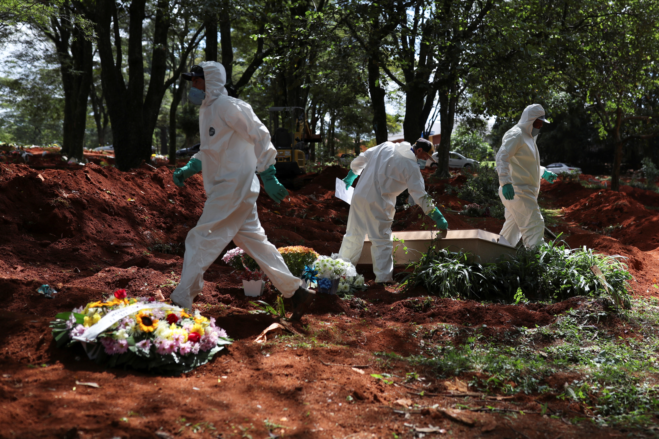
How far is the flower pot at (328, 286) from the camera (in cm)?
475.0
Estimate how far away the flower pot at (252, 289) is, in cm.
453.5
